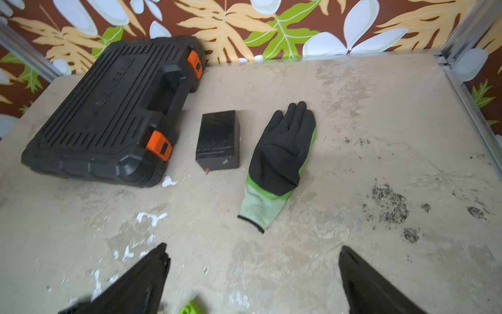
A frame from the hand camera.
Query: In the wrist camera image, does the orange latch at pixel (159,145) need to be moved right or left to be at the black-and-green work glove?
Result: right
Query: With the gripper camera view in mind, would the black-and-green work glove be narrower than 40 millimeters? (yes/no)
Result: No
